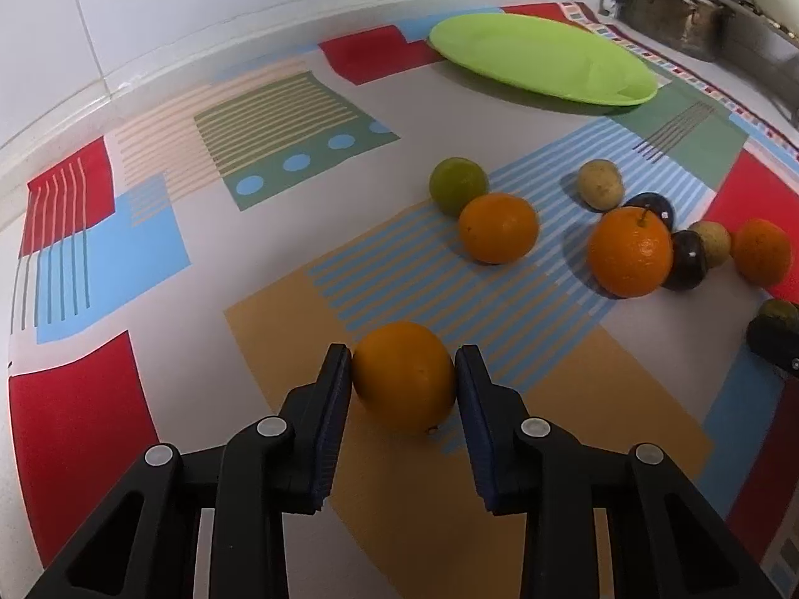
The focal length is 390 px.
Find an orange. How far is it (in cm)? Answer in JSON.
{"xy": [405, 378], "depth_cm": 10.2}
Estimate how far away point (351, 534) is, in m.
0.098
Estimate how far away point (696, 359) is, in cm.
13.0
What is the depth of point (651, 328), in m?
0.141
